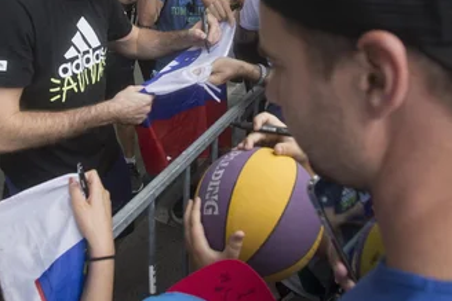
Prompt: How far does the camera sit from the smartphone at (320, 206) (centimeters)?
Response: 67.3

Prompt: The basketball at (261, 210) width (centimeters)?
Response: 23.4

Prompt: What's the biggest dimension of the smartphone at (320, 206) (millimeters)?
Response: 146

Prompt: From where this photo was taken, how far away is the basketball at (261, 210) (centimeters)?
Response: 88.3

